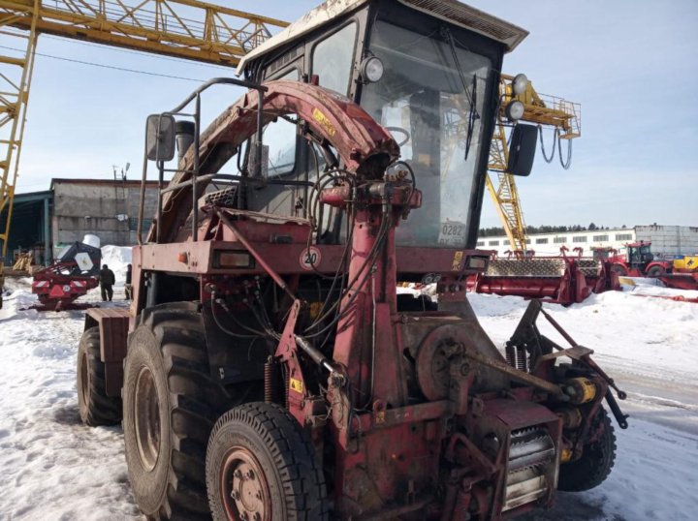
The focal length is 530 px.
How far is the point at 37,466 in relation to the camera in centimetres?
417

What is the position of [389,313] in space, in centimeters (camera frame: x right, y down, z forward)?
(20, 27, 269)

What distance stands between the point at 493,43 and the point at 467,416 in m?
2.95

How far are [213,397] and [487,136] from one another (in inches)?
113

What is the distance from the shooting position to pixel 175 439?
9.72ft

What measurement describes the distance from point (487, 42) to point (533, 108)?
26.2 ft

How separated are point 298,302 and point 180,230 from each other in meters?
2.39

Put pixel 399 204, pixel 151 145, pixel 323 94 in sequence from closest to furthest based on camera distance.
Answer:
pixel 399 204
pixel 323 94
pixel 151 145

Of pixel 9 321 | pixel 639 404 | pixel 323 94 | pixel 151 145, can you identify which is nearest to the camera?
pixel 323 94

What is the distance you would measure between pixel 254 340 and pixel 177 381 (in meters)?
0.54

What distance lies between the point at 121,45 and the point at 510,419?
1890 centimetres

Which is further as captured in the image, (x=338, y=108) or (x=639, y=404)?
(x=639, y=404)

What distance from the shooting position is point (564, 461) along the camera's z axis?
3.13 metres

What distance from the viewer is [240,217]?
3609mm

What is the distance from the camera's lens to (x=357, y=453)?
8.14 ft

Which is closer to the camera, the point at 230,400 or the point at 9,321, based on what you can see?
the point at 230,400

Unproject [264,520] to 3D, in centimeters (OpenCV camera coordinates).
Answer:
(-39, 120, 244)

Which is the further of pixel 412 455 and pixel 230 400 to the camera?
pixel 230 400

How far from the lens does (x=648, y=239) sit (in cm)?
3906

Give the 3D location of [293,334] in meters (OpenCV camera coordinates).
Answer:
(-0.30, 0.39, 2.82)

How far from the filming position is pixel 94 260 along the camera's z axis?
16.5m

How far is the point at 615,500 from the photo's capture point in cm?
369

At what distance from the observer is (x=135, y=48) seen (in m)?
17.9
